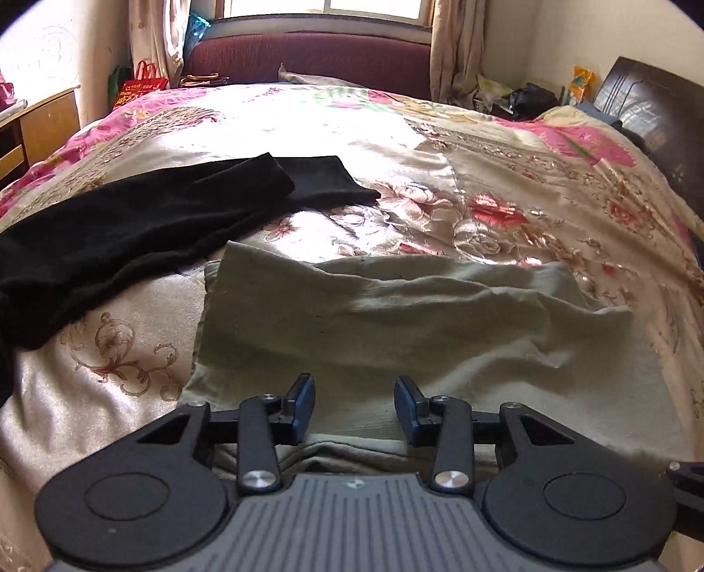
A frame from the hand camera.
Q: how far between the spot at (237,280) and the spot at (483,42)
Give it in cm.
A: 239 cm.
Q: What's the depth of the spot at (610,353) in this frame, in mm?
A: 214 mm.
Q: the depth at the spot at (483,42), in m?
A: 1.54 m.
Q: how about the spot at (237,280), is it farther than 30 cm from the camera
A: No.
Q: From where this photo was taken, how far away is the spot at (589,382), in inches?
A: 8 in.
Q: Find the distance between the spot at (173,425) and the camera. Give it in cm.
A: 8 cm.
